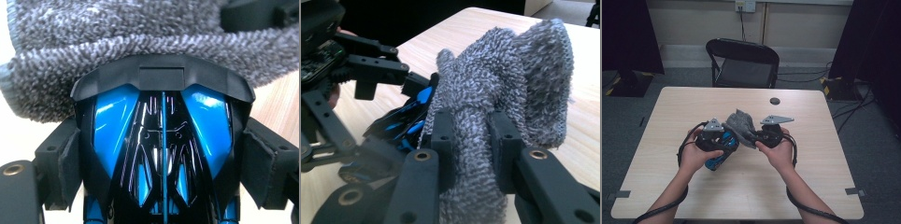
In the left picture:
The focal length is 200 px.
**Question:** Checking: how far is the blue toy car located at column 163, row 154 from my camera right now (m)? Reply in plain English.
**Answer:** The blue toy car located at column 163, row 154 has a depth from the camera of 0.075 metres.

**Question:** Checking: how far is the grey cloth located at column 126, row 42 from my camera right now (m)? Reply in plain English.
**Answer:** The grey cloth located at column 126, row 42 has a depth from the camera of 0.076 metres.

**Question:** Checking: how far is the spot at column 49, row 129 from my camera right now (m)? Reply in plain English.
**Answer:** The spot at column 49, row 129 has a depth from the camera of 0.197 metres.

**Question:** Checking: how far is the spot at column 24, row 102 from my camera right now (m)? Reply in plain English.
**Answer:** The spot at column 24, row 102 has a depth from the camera of 0.097 metres.

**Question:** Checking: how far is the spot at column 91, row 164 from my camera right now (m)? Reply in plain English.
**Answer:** The spot at column 91, row 164 has a depth from the camera of 0.076 metres.

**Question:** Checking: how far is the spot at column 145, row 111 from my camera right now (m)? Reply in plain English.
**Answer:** The spot at column 145, row 111 has a depth from the camera of 0.076 metres.

